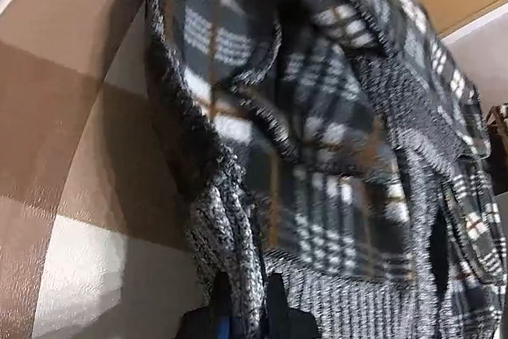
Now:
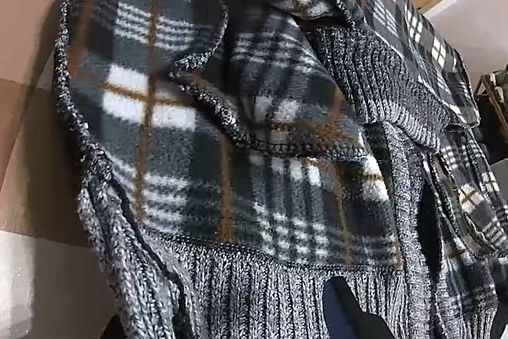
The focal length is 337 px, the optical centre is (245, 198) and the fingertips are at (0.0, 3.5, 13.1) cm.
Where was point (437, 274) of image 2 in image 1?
[443, 293]
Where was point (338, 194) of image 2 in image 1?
[365, 212]
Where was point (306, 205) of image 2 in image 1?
[338, 219]
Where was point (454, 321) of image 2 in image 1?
[455, 338]
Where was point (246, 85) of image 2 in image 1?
[297, 104]
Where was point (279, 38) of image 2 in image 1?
[328, 64]
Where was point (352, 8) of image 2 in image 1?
[391, 41]
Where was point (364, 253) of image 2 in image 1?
[383, 268]
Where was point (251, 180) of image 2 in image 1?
[295, 193]
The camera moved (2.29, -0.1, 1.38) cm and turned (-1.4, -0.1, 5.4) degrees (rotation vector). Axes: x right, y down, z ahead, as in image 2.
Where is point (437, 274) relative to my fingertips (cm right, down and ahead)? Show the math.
Same point in image 1: (443, 293)
Lens distortion: too large to triangulate
Estimated depth ≈ 21.6 cm
Right of the camera ≈ 14.2 cm
Down from the camera ≈ 5.6 cm
From the fingertips = (right, down, depth) - fingertips = (14.2, 5.6, 21.6) - (0.0, 3.5, 13.1) = (14.2, 2.1, 8.5) cm
Would the fingertips close on that exact spot? no
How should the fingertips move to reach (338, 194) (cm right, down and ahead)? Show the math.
Same point in image 1: (365, 212)
Lens distortion: too large to triangulate
Estimated depth ≈ 19.5 cm
Right of the camera = (x - centre x) * depth / focal length = (338 - 245) * 19.5 / 337 = 5.4 cm
Down from the camera = (y - centre y) * depth / focal length = (194 - 198) * 19.5 / 337 = -0.2 cm
From the fingertips = (right, down, depth) - fingertips = (5.4, -0.2, 19.5) - (0.0, 3.5, 13.1) = (5.4, -3.7, 6.4) cm
Would the fingertips close on that exact spot? no
